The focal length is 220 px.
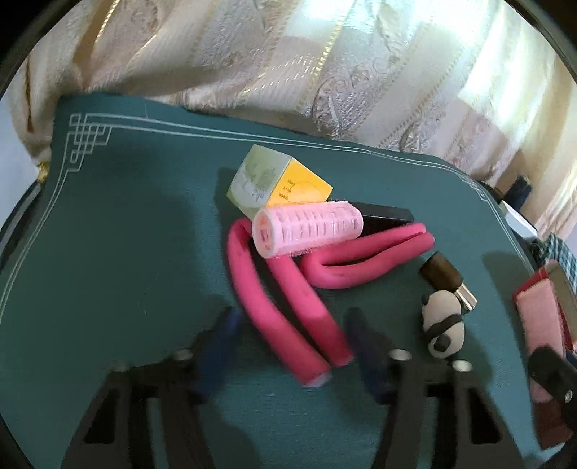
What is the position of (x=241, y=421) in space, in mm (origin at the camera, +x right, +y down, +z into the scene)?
(-26, 87, 88)

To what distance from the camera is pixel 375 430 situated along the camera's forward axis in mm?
90

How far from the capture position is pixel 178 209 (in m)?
0.176

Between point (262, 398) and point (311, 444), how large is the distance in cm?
3.7

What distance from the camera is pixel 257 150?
0.458ft

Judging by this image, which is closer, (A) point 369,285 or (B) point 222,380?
(B) point 222,380

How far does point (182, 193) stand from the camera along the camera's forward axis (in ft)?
0.618

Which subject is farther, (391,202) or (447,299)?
(391,202)

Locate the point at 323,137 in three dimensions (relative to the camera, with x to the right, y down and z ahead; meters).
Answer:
(0.050, -0.180, 0.310)

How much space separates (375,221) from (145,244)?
0.182 metres

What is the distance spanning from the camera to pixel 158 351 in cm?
10.3

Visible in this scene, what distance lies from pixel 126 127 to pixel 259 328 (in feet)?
1.015

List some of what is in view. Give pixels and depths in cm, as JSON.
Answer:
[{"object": "pink foam rods", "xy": [304, 301], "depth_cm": 11.8}]

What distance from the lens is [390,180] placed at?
0.860 ft

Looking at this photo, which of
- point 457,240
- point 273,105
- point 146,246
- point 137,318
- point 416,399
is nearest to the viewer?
point 416,399

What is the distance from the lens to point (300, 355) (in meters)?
0.102

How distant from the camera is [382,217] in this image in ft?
0.539
